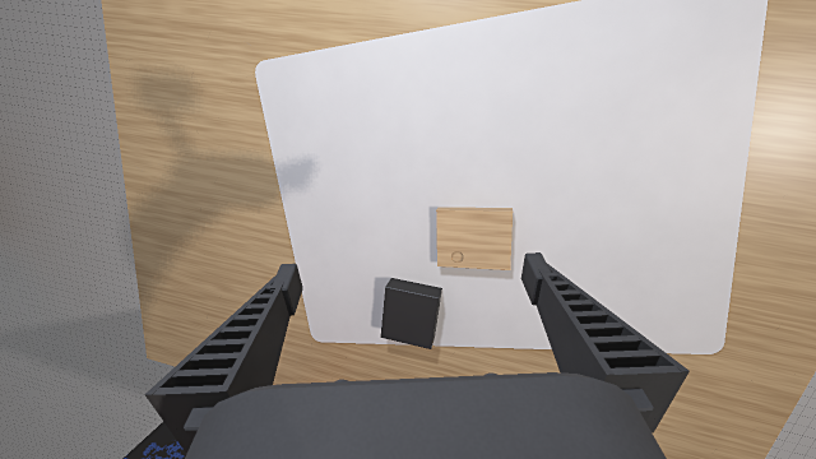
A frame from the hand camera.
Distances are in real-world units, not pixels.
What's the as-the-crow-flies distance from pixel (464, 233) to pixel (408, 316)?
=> 128 mm
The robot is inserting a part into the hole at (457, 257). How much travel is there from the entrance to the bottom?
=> 3 mm
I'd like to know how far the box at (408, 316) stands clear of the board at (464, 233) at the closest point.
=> 34 mm
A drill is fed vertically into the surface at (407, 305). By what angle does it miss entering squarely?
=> 0°
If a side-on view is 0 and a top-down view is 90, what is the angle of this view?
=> 68°
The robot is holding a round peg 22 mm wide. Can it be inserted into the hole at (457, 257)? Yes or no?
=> No
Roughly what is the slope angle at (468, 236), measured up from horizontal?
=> 0°
